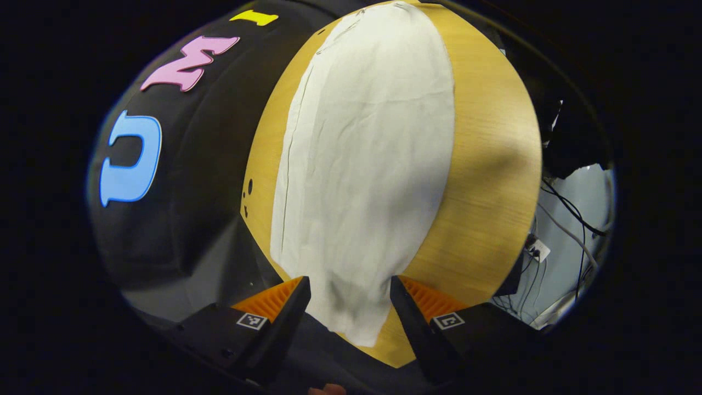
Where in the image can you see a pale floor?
[567,252]

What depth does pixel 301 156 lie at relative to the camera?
0.766 ft

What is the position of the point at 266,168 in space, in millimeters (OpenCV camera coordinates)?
(-179, -77, 339)

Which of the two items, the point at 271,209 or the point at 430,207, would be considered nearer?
the point at 430,207

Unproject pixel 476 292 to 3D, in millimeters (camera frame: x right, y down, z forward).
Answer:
(86, 72, 81)

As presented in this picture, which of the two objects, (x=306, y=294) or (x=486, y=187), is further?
(x=306, y=294)

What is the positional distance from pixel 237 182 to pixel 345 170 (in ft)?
1.683

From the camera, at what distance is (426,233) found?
0.374ft

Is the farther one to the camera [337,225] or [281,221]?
[281,221]

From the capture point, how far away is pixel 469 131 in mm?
89

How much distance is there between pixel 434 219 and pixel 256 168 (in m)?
0.434

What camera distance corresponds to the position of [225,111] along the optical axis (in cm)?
37.9

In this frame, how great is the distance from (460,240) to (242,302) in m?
0.148

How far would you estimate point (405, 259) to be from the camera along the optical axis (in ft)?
0.404

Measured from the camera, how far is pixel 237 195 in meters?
0.524

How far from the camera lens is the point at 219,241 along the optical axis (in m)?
0.467

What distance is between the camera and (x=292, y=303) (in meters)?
0.087

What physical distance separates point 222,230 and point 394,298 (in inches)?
23.94
